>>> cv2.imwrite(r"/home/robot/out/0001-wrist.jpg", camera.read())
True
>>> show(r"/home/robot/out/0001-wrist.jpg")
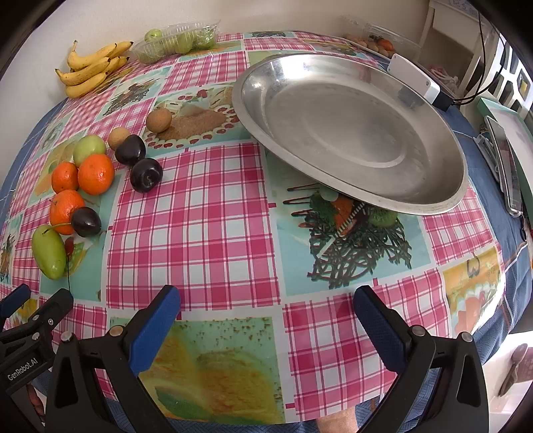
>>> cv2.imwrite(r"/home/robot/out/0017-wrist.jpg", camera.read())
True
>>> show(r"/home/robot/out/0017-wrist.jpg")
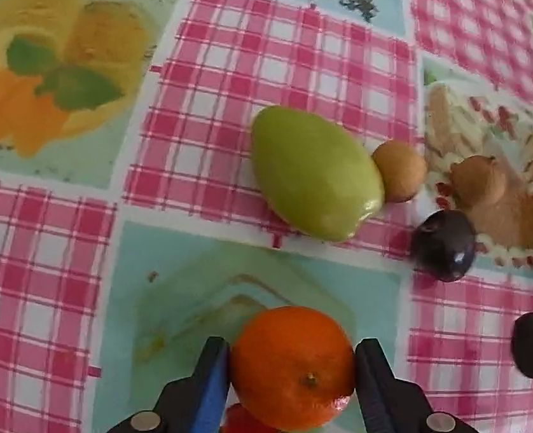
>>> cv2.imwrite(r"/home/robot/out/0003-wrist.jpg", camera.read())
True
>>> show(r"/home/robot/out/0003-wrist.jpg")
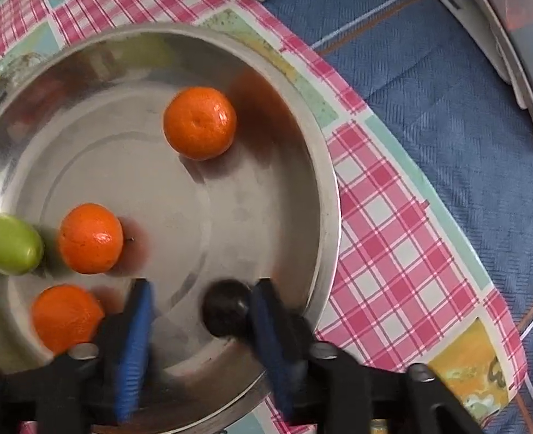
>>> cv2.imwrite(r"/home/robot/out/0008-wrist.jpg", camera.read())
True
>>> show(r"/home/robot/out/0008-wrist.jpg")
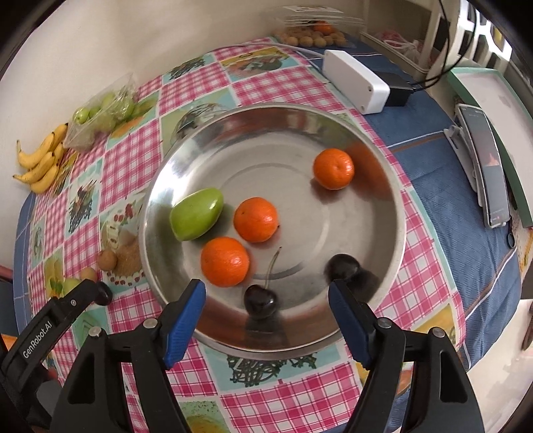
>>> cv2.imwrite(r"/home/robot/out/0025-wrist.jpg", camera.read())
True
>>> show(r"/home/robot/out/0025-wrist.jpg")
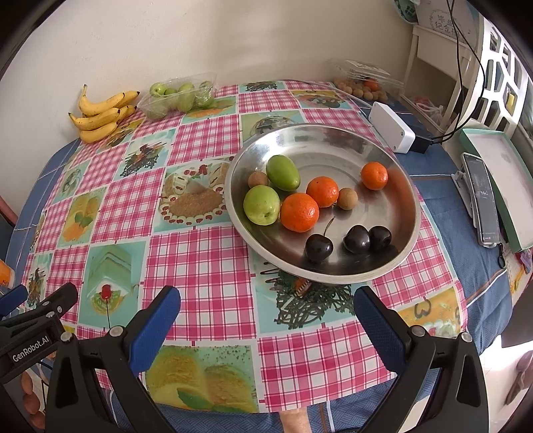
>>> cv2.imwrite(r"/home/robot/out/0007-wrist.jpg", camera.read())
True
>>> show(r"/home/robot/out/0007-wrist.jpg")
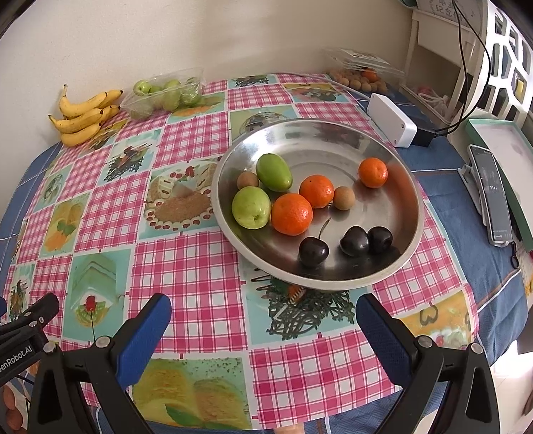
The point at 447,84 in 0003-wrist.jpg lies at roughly 17.9 cm from the camera.
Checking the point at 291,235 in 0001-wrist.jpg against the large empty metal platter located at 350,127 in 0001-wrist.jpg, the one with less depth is the point at 291,235 in 0001-wrist.jpg.
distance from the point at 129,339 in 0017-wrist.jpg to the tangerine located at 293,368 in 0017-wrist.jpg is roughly 6.0 cm
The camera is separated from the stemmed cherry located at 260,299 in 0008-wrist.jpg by 14.8 cm.
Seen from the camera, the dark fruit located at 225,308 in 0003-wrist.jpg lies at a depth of 13.1 cm.
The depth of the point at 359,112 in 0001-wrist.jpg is 17.9 cm.
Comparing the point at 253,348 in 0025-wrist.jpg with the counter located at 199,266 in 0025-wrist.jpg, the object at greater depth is the counter located at 199,266 in 0025-wrist.jpg.
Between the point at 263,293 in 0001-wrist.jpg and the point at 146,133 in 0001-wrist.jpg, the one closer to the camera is the point at 263,293 in 0001-wrist.jpg.
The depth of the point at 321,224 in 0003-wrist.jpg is 13.3 cm.
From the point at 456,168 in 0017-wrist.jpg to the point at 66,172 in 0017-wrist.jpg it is 17.2 cm.
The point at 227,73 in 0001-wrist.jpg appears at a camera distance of 21.4 cm.
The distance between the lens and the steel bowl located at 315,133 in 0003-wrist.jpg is 14.1 cm.
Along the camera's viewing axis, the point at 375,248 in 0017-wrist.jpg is 15.8 cm out.
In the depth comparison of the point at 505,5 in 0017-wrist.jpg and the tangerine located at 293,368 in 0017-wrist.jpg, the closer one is the tangerine located at 293,368 in 0017-wrist.jpg.
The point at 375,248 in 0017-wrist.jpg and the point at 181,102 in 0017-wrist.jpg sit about 10.1 cm from each other.
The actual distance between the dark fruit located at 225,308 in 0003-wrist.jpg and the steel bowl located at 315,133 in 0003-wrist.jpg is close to 8.2 cm.
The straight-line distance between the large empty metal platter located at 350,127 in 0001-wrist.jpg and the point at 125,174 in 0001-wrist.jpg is 21.7 cm.
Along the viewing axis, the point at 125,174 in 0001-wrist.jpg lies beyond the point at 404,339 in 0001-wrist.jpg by 9.5 cm.
